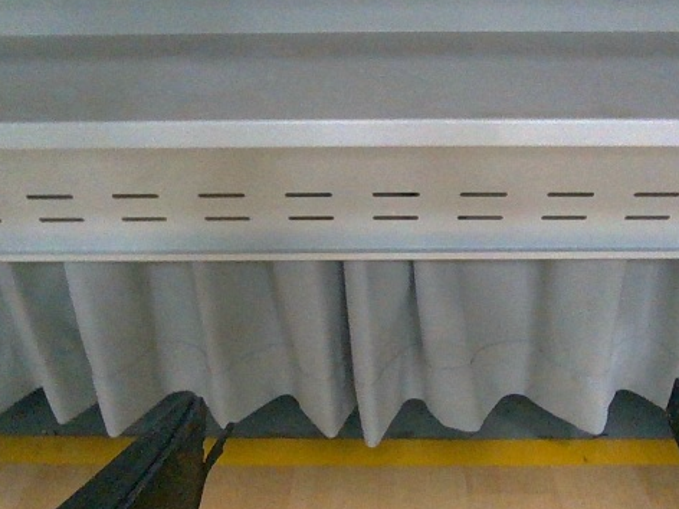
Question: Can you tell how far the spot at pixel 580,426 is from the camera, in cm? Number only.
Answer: 69.4

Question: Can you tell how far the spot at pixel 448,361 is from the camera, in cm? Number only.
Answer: 73.8

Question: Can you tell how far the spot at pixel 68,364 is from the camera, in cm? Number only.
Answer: 79.3

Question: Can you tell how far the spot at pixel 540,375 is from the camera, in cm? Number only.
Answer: 74.1

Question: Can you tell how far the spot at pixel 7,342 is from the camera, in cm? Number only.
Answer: 82.1

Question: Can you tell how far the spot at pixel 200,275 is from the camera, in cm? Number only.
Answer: 69.1

